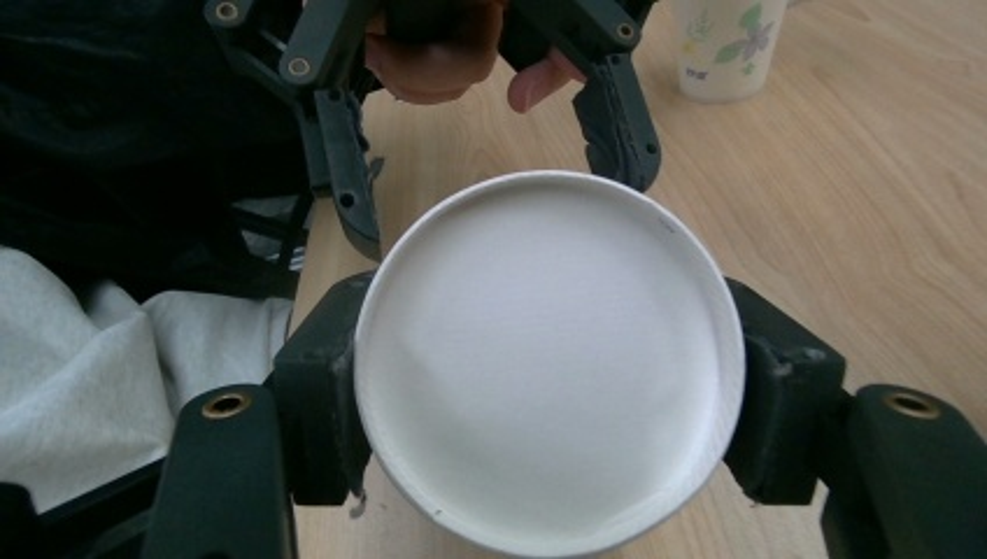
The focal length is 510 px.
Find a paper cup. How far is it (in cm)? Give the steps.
Location: (550, 343)
Endpoints: (357, 364), (743, 364)
Size in the image = 743 - 357 = 386 px
Real size ~ 5.5 cm
Depth = focal length * real size / size in the image = 510 * 5.5 / 386 = 7.3 cm
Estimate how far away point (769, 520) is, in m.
0.171
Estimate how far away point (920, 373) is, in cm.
18.9
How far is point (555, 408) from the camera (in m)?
0.074
